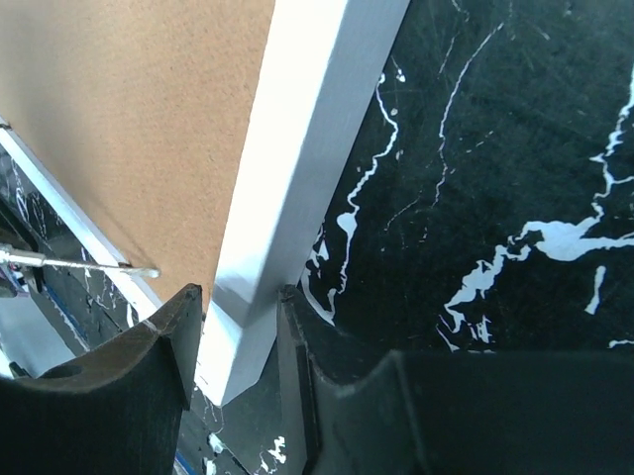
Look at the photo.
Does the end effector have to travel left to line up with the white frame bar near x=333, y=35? no
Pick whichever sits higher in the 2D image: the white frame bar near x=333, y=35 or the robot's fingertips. the white frame bar near x=333, y=35
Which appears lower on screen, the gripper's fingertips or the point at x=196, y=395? the point at x=196, y=395
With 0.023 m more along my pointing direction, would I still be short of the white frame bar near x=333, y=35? no
